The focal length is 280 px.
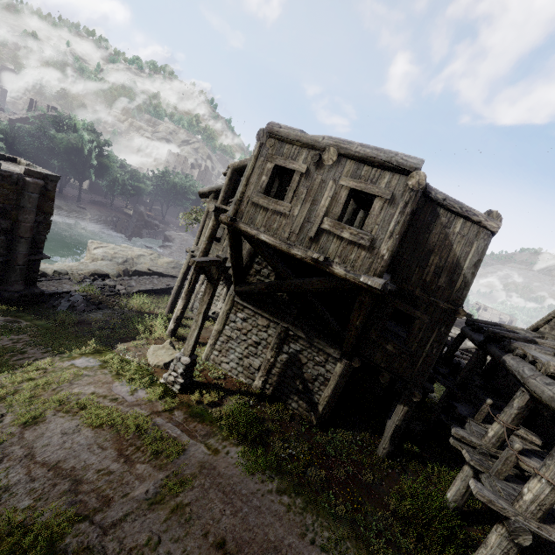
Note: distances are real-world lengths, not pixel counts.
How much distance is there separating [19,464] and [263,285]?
23.2 feet

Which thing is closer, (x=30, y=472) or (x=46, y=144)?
(x=30, y=472)

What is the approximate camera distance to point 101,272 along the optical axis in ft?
67.1

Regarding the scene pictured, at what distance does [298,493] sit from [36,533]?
520cm

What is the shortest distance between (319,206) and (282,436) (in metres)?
7.09

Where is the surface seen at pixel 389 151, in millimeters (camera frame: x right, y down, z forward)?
(2792, -3145, 6946)

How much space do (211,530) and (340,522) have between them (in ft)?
10.1

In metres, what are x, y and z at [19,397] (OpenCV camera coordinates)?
(-6.37, 2.97, 6.93)

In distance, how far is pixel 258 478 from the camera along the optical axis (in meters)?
6.91

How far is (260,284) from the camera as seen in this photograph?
981 centimetres

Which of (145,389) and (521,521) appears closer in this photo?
(521,521)

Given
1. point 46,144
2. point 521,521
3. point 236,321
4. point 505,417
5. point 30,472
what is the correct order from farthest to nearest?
1. point 46,144
2. point 236,321
3. point 505,417
4. point 30,472
5. point 521,521

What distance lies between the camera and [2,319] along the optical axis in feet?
33.8

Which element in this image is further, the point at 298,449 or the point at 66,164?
the point at 66,164

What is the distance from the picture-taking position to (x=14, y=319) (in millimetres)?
10566

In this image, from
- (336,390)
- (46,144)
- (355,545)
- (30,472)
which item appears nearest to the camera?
(30,472)

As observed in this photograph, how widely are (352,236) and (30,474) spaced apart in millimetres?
8394

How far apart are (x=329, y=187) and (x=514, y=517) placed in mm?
7752

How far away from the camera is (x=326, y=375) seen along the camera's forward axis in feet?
31.6

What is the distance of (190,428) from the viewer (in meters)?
7.70

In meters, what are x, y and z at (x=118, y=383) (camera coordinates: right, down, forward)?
(-4.81, 3.21, 8.49)

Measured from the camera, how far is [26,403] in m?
6.88

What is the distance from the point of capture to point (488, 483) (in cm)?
627
